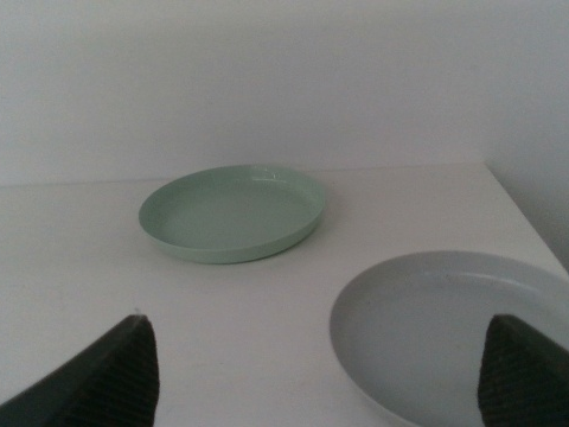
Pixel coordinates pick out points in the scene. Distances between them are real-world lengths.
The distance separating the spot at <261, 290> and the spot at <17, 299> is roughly 19.9 centimetres.
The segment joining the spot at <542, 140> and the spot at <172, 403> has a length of 52.0 centimetres.
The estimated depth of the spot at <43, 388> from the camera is 8.4 centimetres.
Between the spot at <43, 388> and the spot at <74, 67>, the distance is 57.9 centimetres.
